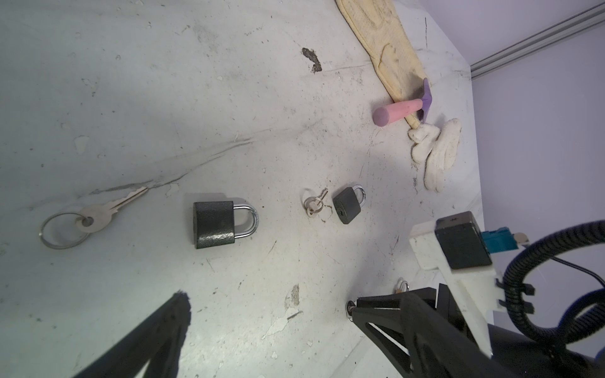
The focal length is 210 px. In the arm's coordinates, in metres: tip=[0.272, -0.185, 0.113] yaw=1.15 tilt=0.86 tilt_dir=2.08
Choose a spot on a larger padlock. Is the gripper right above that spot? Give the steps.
Larger padlock: at (214, 224)
Spot straight below the gripper: (226, 274)
Gap right in the image ≈ -0.015 m
Gap up in the image ≈ 0.036 m
Image right, in the arm's axes = (cos(yaw), sin(yaw)) = (cos(1.15), sin(1.15)) = (0.408, 0.913)
Image up, in the arm's axes = (-sin(yaw), cos(yaw)) = (-0.913, 0.408)
Move = gap right * image right + gap up * image up = -0.015 * (0.408, 0.913) + 0.036 * (-0.913, 0.408) = (-0.039, 0.001) m
New position = tip + move = (0.272, -0.185) + (-0.039, 0.001) = (0.233, -0.184) m
Length of the move = sqrt((-0.039)^2 + 0.001^2) = 0.039 m
Lined up (within 0.02 m)? 0.039 >= 0.02, so no
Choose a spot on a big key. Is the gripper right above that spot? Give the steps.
Big key: at (95, 217)
Spot straight below the gripper: (226, 274)
Gap right in the image ≈ -0.083 m
Gap up in the image ≈ 0.039 m
Image right, in the arm's axes = (cos(yaw), sin(yaw)) = (cos(1.15), sin(1.15)) = (0.408, 0.913)
Image up, in the arm's axes = (-sin(yaw), cos(yaw)) = (-0.913, 0.408)
Move = gap right * image right + gap up * image up = -0.083 * (0.408, 0.913) + 0.039 * (-0.913, 0.408) = (-0.069, -0.060) m
New position = tip + move = (0.272, -0.185) + (-0.069, -0.060) = (0.203, -0.245) m
Length of the move = sqrt((-0.069)^2 + (-0.060)^2) = 0.091 m
Lined up (within 0.02 m)? 0.091 >= 0.02, so no
